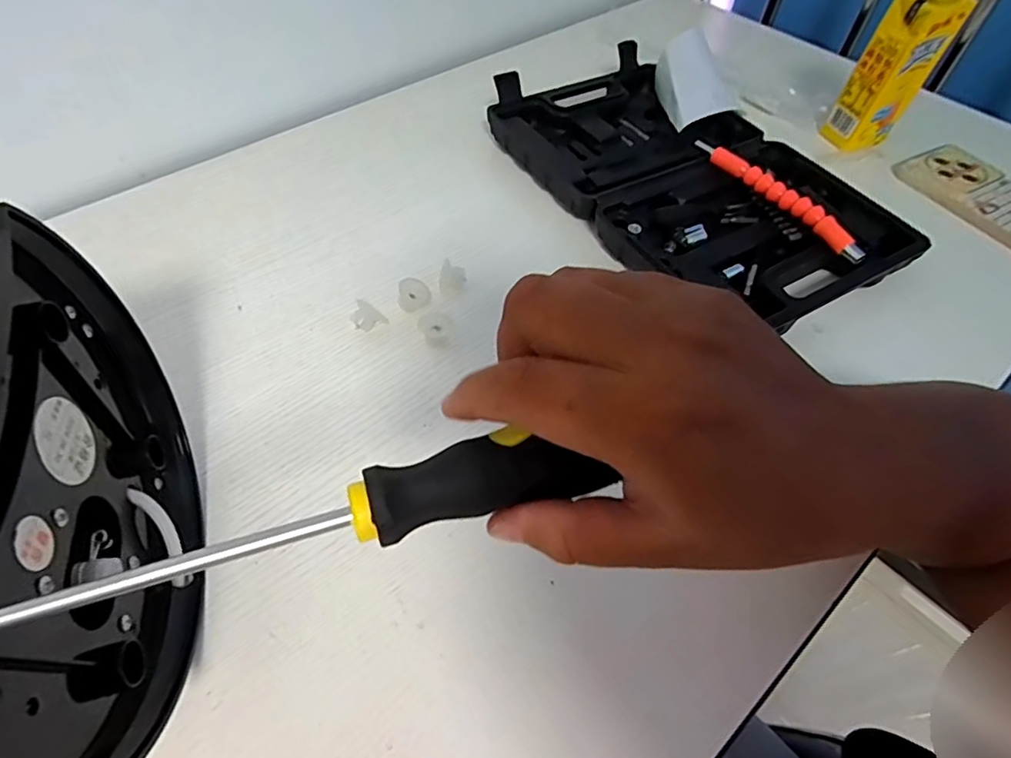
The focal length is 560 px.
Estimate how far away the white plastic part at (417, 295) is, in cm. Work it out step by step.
Edge pixels: (413, 277), (413, 313)
Real span: about 2.6 cm
Apparent span = 313 - 277 = 36 px
Depth = focal length * real span / apparent span = 560 * 2.6 / 36 = 40.4 cm
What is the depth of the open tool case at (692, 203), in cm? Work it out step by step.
Edge pixels: (505, 72), (843, 295)
Real span: about 34.9 cm
Apparent span = sqrt((843 - 505)^2 + (295 - 72)^2) = 405 px
Depth = focal length * real span / apparent span = 560 * 34.9 / 405 = 48.3 cm
